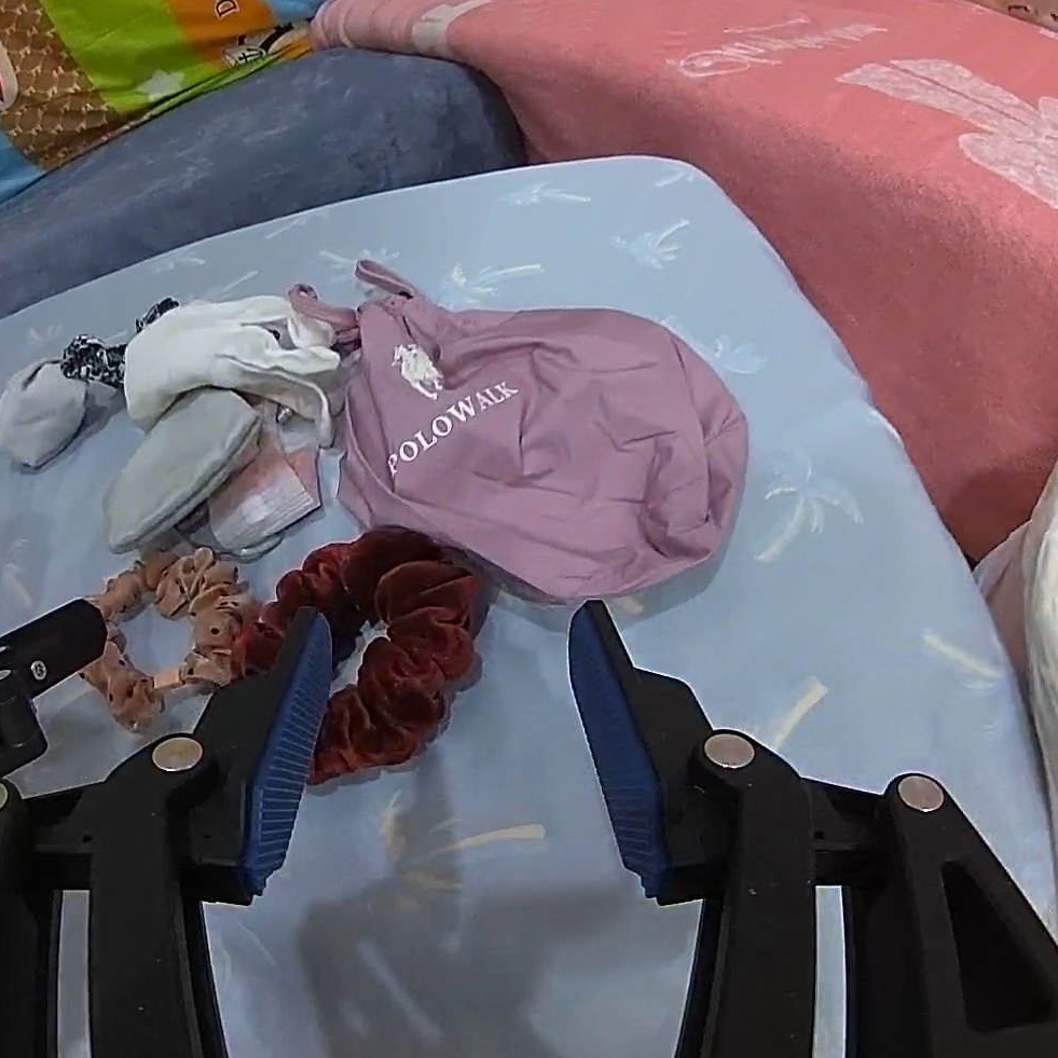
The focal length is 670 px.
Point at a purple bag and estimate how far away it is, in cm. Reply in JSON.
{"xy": [544, 442], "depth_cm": 21.2}
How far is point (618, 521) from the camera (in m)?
0.205
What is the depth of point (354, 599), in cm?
20.3
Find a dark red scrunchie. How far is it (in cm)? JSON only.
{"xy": [387, 647], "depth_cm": 18.4}
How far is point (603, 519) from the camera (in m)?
0.205
